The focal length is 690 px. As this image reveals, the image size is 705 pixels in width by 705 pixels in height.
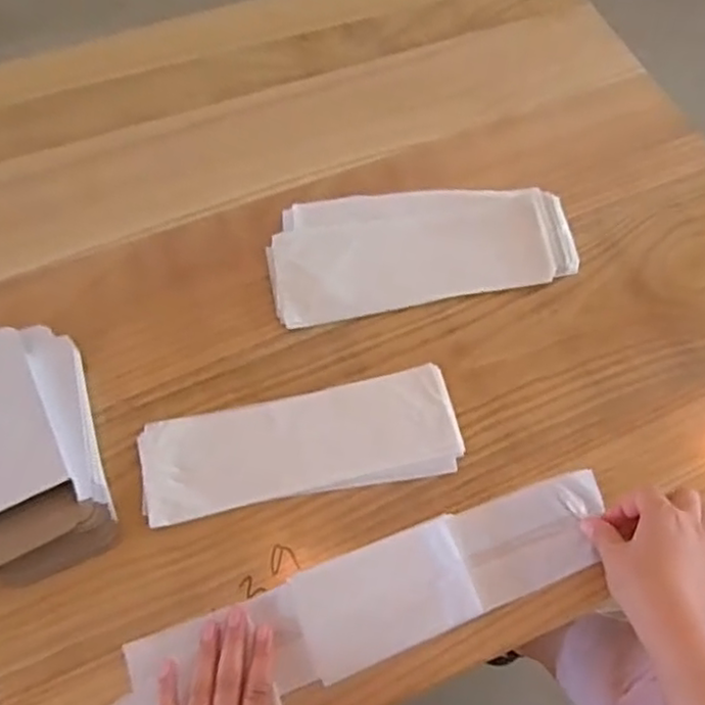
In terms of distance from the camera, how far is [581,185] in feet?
2.260

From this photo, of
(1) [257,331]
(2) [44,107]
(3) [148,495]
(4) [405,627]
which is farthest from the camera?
(2) [44,107]

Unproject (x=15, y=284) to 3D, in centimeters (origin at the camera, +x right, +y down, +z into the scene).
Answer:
(-31.5, -6.2, 69.9)

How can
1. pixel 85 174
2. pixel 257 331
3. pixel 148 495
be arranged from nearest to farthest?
pixel 148 495
pixel 257 331
pixel 85 174

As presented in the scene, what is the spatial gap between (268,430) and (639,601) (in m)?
0.316

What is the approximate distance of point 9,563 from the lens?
1.781ft

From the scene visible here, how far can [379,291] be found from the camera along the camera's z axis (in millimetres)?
647

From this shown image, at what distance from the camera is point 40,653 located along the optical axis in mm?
522

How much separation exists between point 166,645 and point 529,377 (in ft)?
1.176

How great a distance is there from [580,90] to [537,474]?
0.442 metres

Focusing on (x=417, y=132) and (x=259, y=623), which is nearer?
(x=259, y=623)

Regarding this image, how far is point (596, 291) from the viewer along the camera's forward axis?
0.633 metres

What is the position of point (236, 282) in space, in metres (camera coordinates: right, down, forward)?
(-0.106, -0.064, 0.671)

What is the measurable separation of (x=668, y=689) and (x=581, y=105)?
588 millimetres

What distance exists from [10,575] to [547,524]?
41.2 centimetres

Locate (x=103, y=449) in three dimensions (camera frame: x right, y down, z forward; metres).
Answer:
(-0.202, 0.081, 0.589)

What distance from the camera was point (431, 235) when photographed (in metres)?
0.663

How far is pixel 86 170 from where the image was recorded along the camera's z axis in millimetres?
724

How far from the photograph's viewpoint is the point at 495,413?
1.896 feet

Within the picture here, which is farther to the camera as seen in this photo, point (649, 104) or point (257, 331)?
point (649, 104)

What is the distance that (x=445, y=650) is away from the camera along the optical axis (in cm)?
49.2

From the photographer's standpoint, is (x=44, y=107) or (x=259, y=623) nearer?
(x=259, y=623)

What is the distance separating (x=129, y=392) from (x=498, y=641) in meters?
0.372
